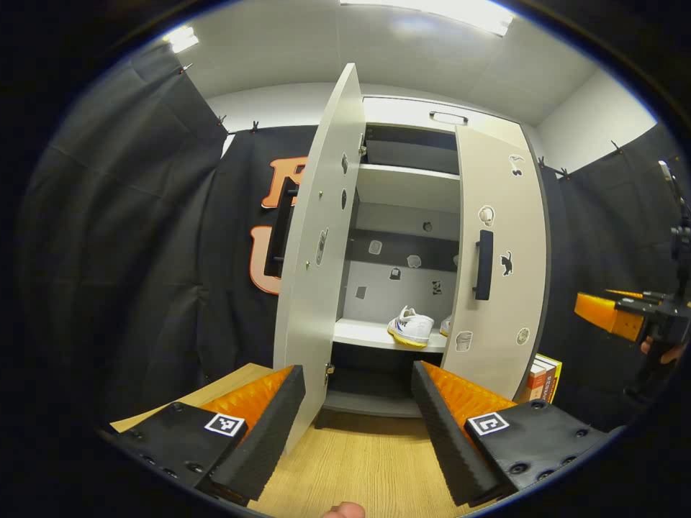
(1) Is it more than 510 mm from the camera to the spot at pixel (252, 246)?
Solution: yes
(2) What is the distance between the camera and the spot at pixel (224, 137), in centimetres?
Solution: ~88 cm
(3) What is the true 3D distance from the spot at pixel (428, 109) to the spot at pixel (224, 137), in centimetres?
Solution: ~95 cm
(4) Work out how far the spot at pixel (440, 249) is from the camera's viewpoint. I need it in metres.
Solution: ~0.72 m
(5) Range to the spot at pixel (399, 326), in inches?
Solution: ~18 in
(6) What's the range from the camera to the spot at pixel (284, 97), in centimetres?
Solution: ~120 cm
